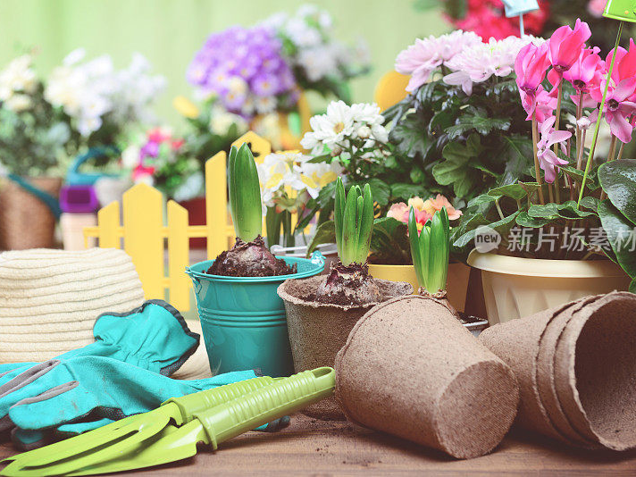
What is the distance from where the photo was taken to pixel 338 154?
38.7 inches

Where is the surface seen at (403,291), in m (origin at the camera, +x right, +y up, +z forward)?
(0.11, -0.07, 0.76)

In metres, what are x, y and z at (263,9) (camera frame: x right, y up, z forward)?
(-0.23, 0.96, 2.57)

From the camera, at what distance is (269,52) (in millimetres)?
1897

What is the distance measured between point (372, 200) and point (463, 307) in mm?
274

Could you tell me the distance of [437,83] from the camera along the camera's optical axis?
0.96 meters

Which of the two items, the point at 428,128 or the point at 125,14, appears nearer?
the point at 428,128

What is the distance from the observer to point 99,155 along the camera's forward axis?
6.68 ft

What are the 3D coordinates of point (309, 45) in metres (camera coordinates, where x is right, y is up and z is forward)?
(-0.03, 0.61, 1.96)

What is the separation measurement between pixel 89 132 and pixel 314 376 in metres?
1.57

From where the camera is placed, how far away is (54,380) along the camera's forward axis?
677 millimetres

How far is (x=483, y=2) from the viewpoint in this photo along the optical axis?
1695mm

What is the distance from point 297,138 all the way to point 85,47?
1194 millimetres

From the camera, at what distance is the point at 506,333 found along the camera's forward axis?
25.2 inches

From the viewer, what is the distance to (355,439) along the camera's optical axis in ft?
2.14

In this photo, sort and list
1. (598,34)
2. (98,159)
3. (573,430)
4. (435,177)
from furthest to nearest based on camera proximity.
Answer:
(98,159), (598,34), (435,177), (573,430)

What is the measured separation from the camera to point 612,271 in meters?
0.73

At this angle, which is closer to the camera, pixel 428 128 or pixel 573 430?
pixel 573 430

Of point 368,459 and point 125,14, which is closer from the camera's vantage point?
point 368,459

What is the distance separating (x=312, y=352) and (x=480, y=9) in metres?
1.32

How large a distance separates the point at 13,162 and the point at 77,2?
92 cm

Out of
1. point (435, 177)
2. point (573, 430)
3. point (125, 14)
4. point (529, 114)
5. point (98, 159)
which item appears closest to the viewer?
point (573, 430)

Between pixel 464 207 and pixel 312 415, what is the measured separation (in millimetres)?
391
